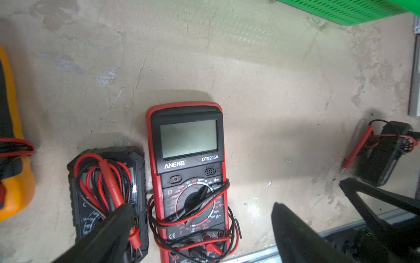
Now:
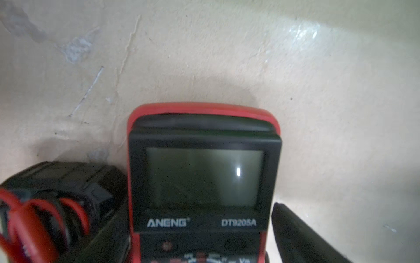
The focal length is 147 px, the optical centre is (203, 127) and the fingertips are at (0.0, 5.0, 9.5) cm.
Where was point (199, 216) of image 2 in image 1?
[190, 158]
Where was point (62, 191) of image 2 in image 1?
[113, 158]
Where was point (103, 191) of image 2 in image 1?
[137, 155]
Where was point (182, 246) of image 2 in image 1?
[183, 177]
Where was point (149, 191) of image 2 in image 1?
[164, 148]
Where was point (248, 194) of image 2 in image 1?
[212, 143]
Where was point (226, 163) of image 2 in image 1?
[199, 128]
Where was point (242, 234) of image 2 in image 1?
[212, 164]
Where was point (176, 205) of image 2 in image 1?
[177, 154]
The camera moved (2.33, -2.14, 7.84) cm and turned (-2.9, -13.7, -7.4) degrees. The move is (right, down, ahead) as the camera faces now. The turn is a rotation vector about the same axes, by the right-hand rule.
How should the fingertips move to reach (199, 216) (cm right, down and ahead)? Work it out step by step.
In image 1: (190, 158)
Lens distortion: small
With the camera's turn undone = (190, 158) rotated by (2.9, 13.7, 7.4) degrees = (222, 151)
Shift in y = 151 - 216 = -65 px
Pixels from centre = 151 - 127 = 24 px
Depth = (focal length * move down - pixels from centre * move ahead) / shift = (147 * (-2.14) - 24 * 7.84) / (-65) = (-314.58 - 188.16) / (-65) = -502.74 / (-65) = 7.7 cm
Right of the camera ~ -0.2 cm
Down from the camera ~ 4.4 cm
From the fingertips = (right, down, depth) - fingertips = (-0.2, 4.4, 7.7) - (0.0, 5.0, 9.5) = (-0.2, -0.6, -1.8) cm
Would closing now pinch that exact spot? maybe
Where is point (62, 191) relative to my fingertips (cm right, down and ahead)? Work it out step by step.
In image 1: (113, 158)
Lens distortion: small
With the camera's turn undone = (113, 158) rotated by (2.9, 13.7, 7.4) degrees = (154, 139)
Shift in x = 154 - 62 = 92 px
Pixels from centre = 154 - 203 = -49 px
Depth = (focal length * move right - pixels from centre * move ahead) / shift = (147 * 2.33 - (-49) * 7.84) / 92 = (342.51 - (-384.16)) / 92 = 726.67 / 92 = 7.9 cm
Right of the camera = (x - centre x) * depth / focal length = (62 - 203) * 7.9 / 147 = -7.6 cm
Down from the camera = (y - centre y) * depth / focal length = (191 - 127) * 7.9 / 147 = 3.4 cm
From the fingertips = (right, down, depth) - fingertips = (-7.6, 3.4, 7.9) - (0.0, 5.0, 9.5) = (-7.6, -1.6, -1.6) cm
Would closing now pinch that exact spot? no
